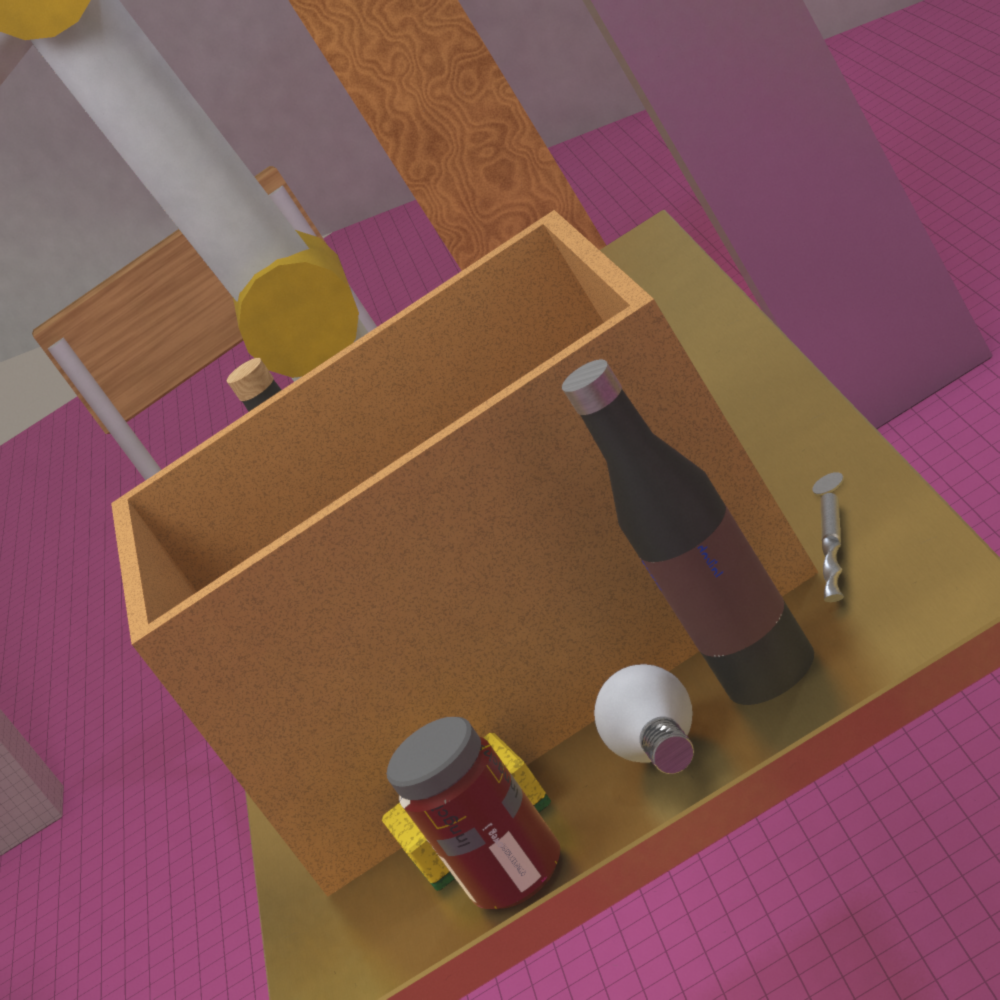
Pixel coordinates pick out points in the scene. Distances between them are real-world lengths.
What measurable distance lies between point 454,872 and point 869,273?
217.7cm

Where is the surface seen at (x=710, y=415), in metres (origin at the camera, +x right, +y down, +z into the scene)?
(0.131, -0.052, 1.369)

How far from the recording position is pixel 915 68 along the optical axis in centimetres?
460.3

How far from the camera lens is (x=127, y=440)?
10.448ft

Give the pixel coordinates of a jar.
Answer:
(473,813)

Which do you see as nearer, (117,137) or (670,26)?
(117,137)

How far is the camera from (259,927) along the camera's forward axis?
320.3 cm

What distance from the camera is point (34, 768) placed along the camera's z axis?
3883 mm

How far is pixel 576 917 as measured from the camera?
1.298m

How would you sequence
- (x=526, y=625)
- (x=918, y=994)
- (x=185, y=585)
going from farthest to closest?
(x=918, y=994)
(x=185, y=585)
(x=526, y=625)

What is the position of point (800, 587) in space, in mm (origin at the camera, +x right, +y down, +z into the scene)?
(193, 56, 1418)

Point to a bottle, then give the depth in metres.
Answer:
(692,547), 1.284 metres

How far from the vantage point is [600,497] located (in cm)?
137.2

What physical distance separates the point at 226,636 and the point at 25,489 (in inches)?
172.19

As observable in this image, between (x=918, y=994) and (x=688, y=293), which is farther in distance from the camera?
(x=918, y=994)

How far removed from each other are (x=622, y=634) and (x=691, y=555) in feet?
0.446

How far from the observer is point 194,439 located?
5189 mm

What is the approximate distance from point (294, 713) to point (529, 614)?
0.160m

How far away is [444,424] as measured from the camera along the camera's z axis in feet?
5.241
